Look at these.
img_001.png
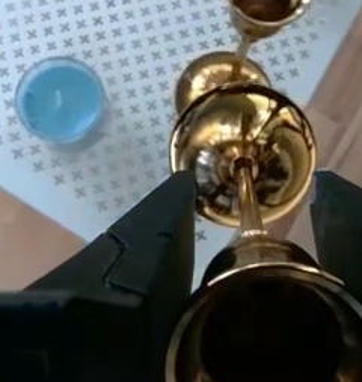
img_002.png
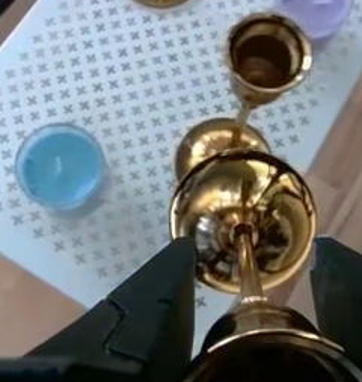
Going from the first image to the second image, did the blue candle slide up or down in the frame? Down
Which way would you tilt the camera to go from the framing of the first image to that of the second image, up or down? Up
